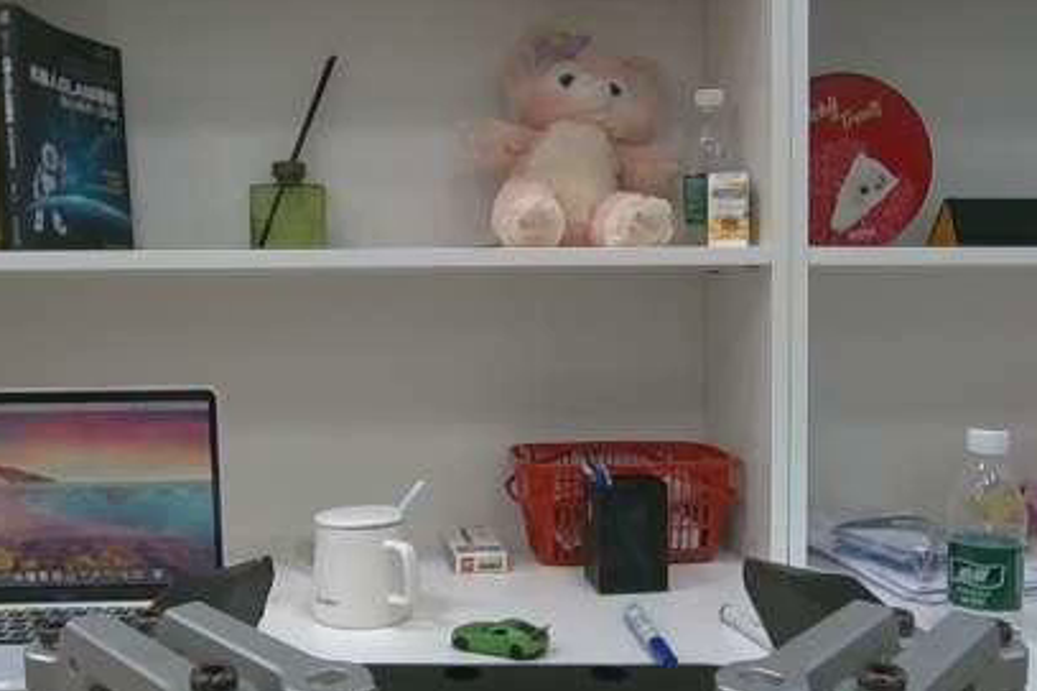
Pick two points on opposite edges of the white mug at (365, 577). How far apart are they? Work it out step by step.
Actual span ≈ 10.7 cm
Edges: (365, 506), (365, 628)
Span in the image = 628 - 506 = 122 px
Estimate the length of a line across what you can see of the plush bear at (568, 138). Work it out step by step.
Actual span ≈ 22.2 cm
Edges: (472, 138), (656, 138)
Span in the image = 656 - 472 = 184 px
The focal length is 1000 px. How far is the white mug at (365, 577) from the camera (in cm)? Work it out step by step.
Depth = focal length × actual span / span in the image = 1000 × 10.7 / 122 = 87.7 cm
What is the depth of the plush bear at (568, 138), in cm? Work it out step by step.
Depth = focal length × actual span / span in the image = 1000 × 22.2 / 184 = 120.7 cm
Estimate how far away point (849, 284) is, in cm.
125.6
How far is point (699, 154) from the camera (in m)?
1.101
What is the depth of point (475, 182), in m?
1.230
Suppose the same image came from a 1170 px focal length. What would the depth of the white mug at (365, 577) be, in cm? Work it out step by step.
Depth = focal length × actual span / span in the image = 1170 × 10.7 / 122 = 102.6 cm
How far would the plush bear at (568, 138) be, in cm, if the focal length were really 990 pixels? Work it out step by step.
Depth = focal length × actual span / span in the image = 990 × 22.2 / 184 = 119.4 cm
